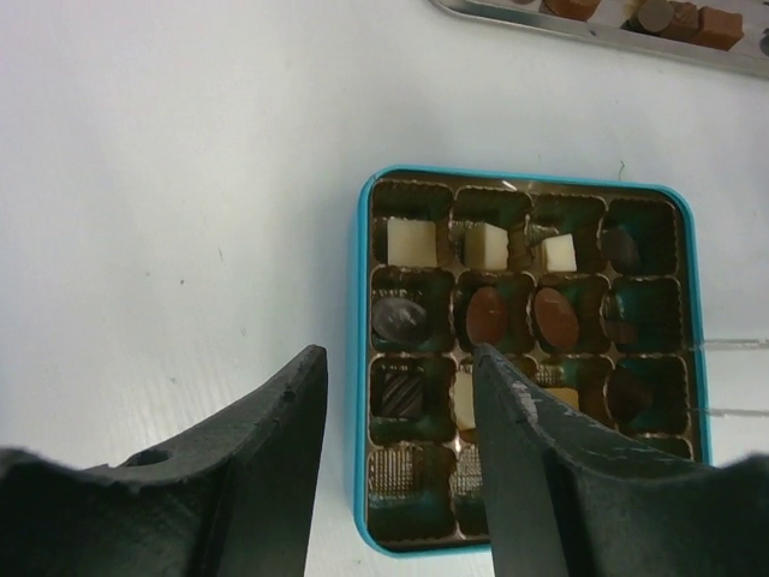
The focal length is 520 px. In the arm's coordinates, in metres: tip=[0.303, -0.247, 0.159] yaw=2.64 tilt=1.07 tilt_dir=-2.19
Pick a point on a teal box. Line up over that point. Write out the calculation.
Teal box: at (413, 475)
Where the gripper would land: (358, 365)
Error right in the picture ~ 0.034 m
Error up in the picture ~ -0.056 m
Picture right, in the arm's axes = (cos(yaw), sin(yaw)) = (cos(2.64), sin(2.64)) = (-0.877, 0.481)
Picture up, in the arm's axes = (-sin(yaw), cos(yaw)) = (-0.481, -0.877)
Move = error right * picture right + error up * picture up = 0.034 * (-0.877, 0.481) + (-0.056) * (-0.481, -0.877) = (-0.003, 0.065) m
New position = tip + move = (0.303, -0.247) + (-0.003, 0.065) = (0.300, -0.182) m
Length of the move = sqrt((-0.003)**2 + 0.065**2) = 0.065 m
Lined up before moving (within 0.02 m)? 0.065 >= 0.02, so no
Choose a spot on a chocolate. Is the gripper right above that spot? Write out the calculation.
Chocolate: at (555, 315)
Where the gripper would land: (358, 365)
Error right in the picture ~ 0.114 m
Error up in the picture ~ 0.028 m
Picture right, in the arm's axes = (cos(yaw), sin(yaw)) = (cos(2.64), sin(2.64)) = (-0.877, 0.481)
Picture up, in the arm's axes = (-sin(yaw), cos(yaw)) = (-0.481, -0.877)
Move = error right * picture right + error up * picture up = 0.114 * (-0.877, 0.481) + 0.028 * (-0.481, -0.877) = (-0.113, 0.030) m
New position = tip + move = (0.303, -0.247) + (-0.113, 0.030) = (0.190, -0.217) m
Length of the move = sqrt((-0.113)**2 + 0.030**2) = 0.117 m
Lined up (within 0.02 m)? 0.117 >= 0.02, so no
